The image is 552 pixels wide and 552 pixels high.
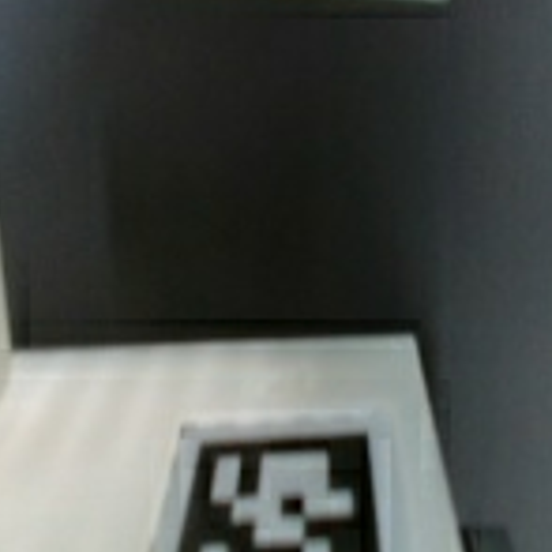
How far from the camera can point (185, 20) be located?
8.0 cm

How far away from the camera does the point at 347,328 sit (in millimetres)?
86

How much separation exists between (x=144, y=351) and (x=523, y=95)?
0.057 m

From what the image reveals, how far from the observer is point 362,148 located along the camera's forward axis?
0.265 feet

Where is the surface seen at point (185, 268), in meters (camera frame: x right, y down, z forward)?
(-0.013, -0.001, 0.086)

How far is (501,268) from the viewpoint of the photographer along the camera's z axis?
8.2cm

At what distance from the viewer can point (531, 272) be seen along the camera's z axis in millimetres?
82

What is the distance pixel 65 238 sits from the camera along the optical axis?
0.284ft

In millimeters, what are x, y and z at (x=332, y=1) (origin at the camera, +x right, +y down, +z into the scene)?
(7, -20, 77)

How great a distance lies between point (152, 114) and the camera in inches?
3.24

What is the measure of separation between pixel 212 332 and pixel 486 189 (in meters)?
0.041

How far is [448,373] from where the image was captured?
0.086 m

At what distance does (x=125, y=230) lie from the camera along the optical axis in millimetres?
86

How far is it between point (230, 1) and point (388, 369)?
36 millimetres

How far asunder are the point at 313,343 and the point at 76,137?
3.6 cm

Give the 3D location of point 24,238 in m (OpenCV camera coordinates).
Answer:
(-0.035, -0.003, 0.087)
